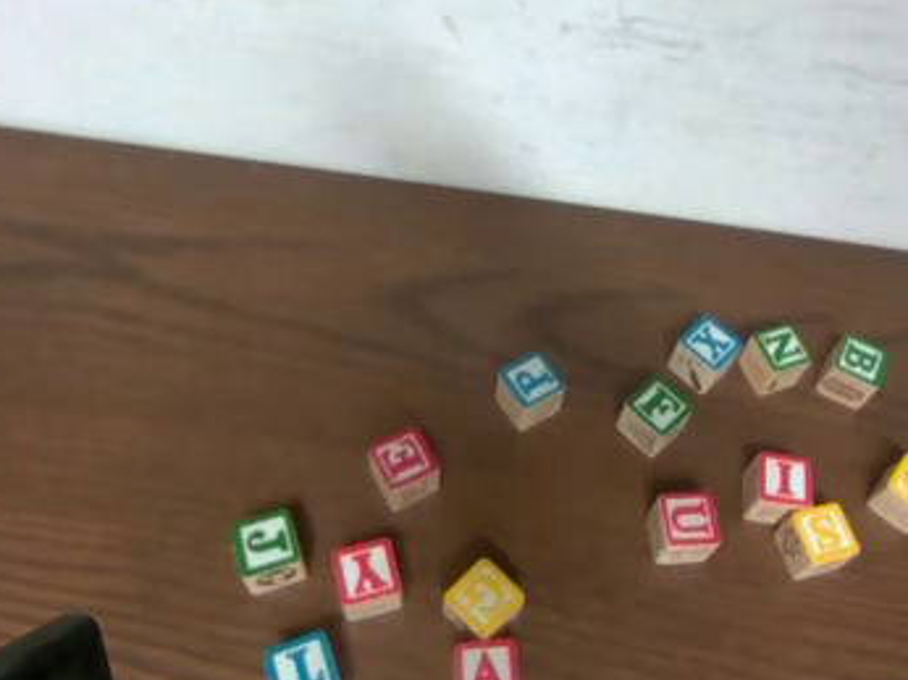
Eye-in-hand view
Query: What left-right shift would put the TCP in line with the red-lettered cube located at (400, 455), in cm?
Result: left: 6.2 cm
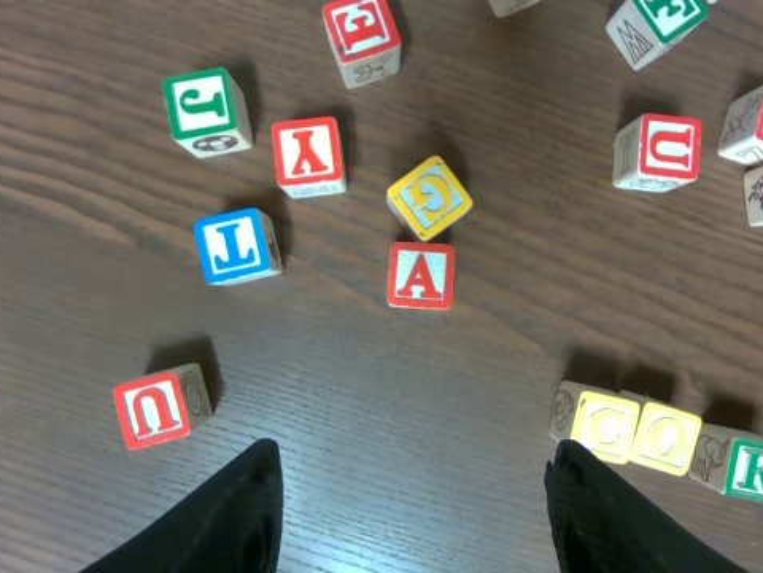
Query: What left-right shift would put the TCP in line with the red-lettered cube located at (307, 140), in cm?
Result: left: 4.8 cm
